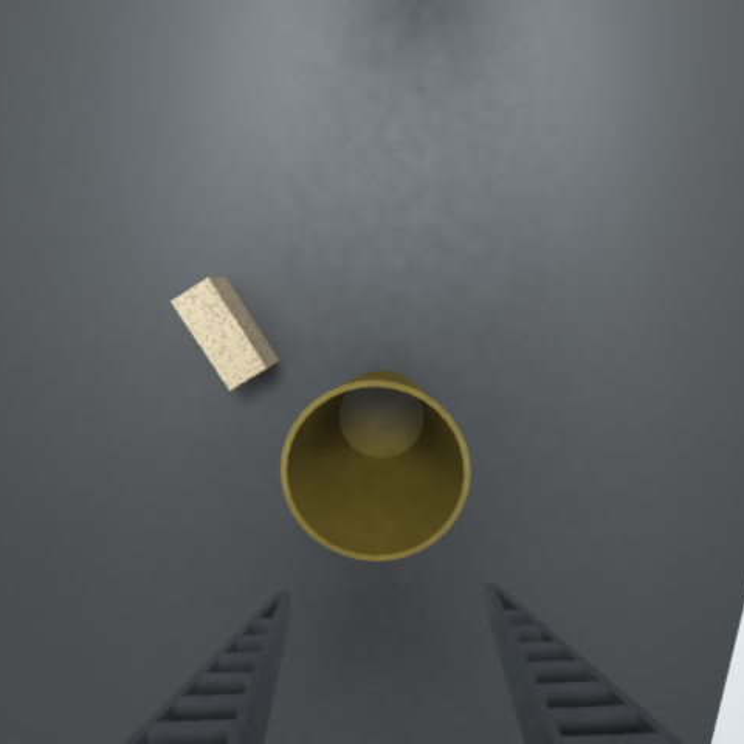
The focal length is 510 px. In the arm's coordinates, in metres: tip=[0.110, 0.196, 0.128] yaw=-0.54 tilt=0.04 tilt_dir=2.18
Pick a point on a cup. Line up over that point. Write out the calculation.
Cup: pixel (375, 468)
Where the gripper would land: (392, 423)
Offset right in the picture ≈ -0.012 m
Offset up in the picture ≈ -0.026 m
Picture right, in the arm's axes = (cos(yaw), sin(yaw)) = (cos(-0.54), sin(-0.54)) = (0.858, -0.514)
Picture up, in the arm's axes = (-sin(yaw), cos(yaw)) = (0.514, 0.858)
Move = offset right × picture right + offset up × picture up = -0.012 × (0.858, -0.514) + (-0.026) × (0.514, 0.858) = (-0.024, -0.016) m
Target = tip + move = (0.110, 0.196) + (-0.024, -0.016) = (0.086, 0.180) m
Length of the move = √((-0.024)² + (-0.016)²) = 0.029 m
Lined up already (within 0.02 m)? 0.029 ≥ 0.02, so no
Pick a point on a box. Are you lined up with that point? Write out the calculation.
Box: pixel (225, 330)
Where the gripper would land: (392, 423)
Offset right in the picture ≈ -0.099 m
Offset up in the picture ≈ 0.070 m
Picture right, in the arm's axes = (cos(yaw), sin(yaw)) = (cos(-0.54), sin(-0.54)) = (0.858, -0.514)
Picture up, in the arm's axes = (-sin(yaw), cos(yaw)) = (0.514, 0.858)
Move = offset right × picture right + offset up × picture up = -0.099 × (0.858, -0.514) + 0.070 × (0.514, 0.858) = (-0.049, 0.111) m
Target = tip + move = (0.110, 0.196) + (-0.049, 0.111) = (0.061, 0.307) m
Length of the move = √((-0.049)² + 0.111²) = 0.121 m
Lined up (within 0.02 m)? 0.121 ≥ 0.02, so no
